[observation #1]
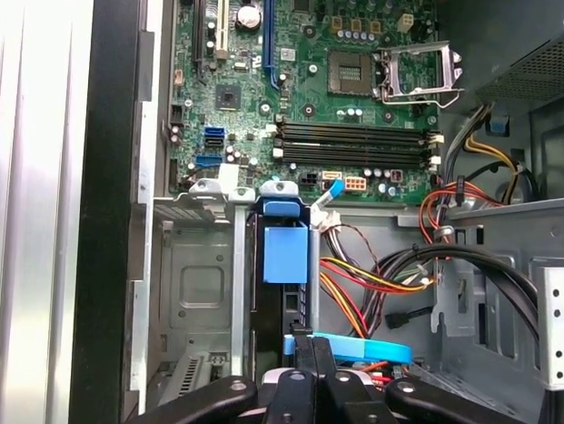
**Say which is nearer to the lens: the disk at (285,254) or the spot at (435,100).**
The disk at (285,254).

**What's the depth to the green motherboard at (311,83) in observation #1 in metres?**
0.324 metres.

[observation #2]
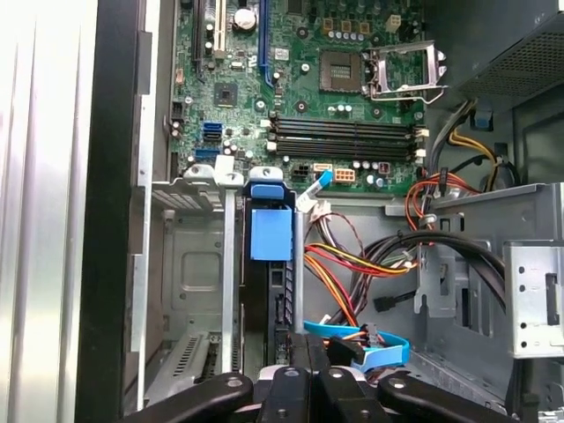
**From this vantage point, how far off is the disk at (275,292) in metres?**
0.182 metres.

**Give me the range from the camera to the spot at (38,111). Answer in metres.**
0.321 metres.

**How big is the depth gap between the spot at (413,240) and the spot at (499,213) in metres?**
0.046 metres.

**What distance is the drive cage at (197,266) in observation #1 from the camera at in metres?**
0.311 metres.

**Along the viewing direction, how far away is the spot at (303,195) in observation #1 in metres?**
0.314 metres.

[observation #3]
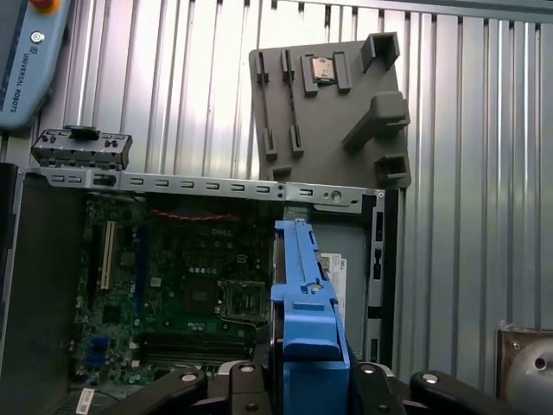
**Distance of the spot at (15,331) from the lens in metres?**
0.308 metres.

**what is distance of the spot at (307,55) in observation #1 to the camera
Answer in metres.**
0.326 metres.

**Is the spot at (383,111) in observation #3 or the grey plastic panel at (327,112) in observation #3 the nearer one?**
The spot at (383,111) in observation #3.

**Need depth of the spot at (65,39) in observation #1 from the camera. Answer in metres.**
0.318 metres.

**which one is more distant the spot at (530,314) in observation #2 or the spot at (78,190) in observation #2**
The spot at (78,190) in observation #2.

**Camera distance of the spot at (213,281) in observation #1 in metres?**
0.311 metres.

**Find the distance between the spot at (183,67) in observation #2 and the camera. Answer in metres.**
0.319 metres.

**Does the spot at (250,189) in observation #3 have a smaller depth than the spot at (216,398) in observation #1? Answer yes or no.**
No.

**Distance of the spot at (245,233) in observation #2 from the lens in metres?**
0.181 metres.

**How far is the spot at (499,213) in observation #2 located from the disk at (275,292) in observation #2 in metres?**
0.173 metres.

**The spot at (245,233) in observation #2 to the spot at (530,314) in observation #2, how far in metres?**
0.161 metres.

